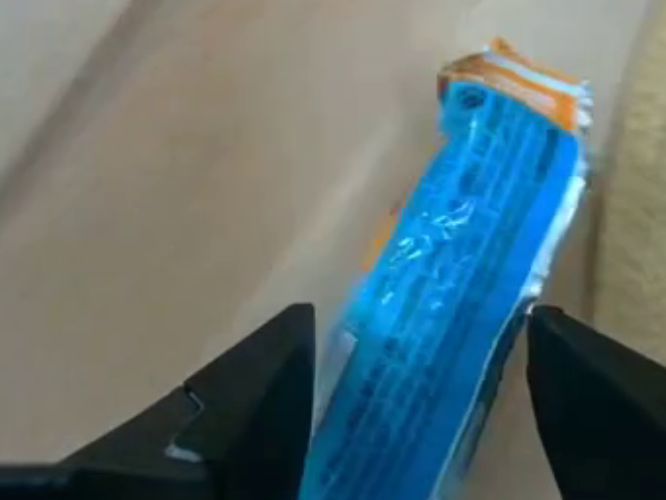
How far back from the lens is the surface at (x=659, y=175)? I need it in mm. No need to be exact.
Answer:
133 mm
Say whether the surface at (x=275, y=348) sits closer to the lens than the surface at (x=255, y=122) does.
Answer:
Yes
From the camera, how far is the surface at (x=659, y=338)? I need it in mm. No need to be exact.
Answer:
137 mm
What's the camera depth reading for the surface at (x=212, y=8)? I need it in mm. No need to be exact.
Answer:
118 mm
